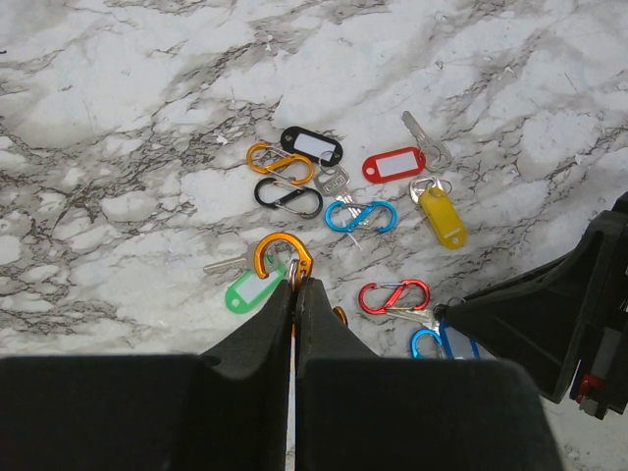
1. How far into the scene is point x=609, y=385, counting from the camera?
17.5 centimeters.
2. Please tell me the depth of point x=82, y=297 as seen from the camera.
26.6 centimeters.
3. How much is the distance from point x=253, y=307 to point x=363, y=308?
7.7 centimeters.
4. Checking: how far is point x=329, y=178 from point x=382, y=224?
5.2 centimeters.
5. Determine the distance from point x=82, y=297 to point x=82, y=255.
3.0 centimeters.
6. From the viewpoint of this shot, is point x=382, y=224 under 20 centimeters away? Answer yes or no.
No.
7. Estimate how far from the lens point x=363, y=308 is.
27.0 centimeters.
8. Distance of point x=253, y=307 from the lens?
26.9 centimeters.
